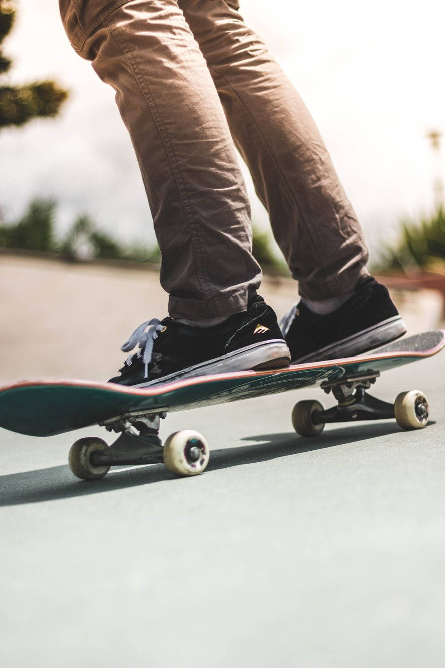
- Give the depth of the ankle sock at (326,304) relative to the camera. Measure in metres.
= 1.644
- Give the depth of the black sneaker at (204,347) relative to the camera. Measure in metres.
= 1.372
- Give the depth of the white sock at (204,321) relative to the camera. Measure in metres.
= 1.379
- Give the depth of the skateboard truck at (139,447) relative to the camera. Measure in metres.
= 1.377
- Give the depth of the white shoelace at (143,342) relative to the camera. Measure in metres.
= 1.376
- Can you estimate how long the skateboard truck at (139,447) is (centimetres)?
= 19.1
